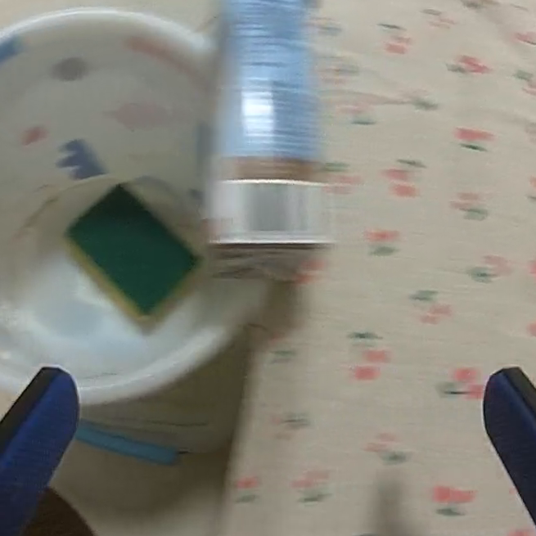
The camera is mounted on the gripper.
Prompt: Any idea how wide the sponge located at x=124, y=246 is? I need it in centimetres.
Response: Approx. 6.4cm

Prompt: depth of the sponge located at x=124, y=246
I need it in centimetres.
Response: Approx. 34.3cm

